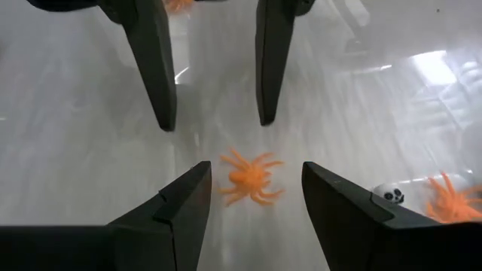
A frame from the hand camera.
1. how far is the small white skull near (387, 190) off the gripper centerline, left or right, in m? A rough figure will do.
Right: 0.05 meters.
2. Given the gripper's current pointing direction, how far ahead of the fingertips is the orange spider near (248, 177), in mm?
9 millimeters.
